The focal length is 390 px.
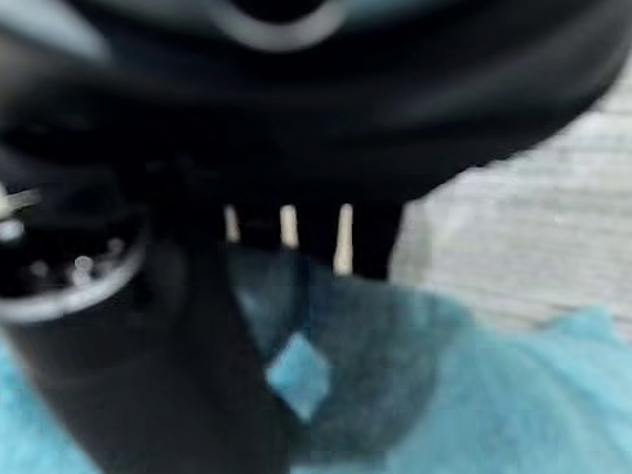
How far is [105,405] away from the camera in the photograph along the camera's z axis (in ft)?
0.194

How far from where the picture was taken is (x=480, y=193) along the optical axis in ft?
1.298

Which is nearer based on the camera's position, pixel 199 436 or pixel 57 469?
pixel 199 436

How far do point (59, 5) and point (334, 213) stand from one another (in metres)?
0.088

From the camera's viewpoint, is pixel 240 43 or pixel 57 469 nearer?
pixel 240 43

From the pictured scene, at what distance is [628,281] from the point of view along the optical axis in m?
0.309

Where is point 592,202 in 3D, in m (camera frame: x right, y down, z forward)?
(0.236, -0.028, 0.341)

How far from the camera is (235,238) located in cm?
12.1

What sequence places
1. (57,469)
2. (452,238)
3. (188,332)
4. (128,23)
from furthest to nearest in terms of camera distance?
1. (452,238)
2. (57,469)
3. (188,332)
4. (128,23)

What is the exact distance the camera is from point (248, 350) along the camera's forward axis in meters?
0.078

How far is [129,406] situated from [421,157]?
2.46 inches

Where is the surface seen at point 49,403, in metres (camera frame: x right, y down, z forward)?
(-0.043, 0.027, 0.060)

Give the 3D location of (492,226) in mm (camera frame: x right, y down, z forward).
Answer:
(169, -10, 380)

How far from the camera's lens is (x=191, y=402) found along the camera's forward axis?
2.61 inches

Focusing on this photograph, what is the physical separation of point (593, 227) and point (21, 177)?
39.2 centimetres

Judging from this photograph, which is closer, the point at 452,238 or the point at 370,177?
the point at 370,177

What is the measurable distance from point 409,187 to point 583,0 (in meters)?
0.034

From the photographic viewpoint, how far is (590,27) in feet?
0.166

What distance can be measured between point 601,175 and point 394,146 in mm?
369

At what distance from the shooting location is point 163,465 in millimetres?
69

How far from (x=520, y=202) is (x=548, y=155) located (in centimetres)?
5.0

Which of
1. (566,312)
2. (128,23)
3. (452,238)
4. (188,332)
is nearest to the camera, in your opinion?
(128,23)

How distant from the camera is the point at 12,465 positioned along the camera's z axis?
0.324 ft
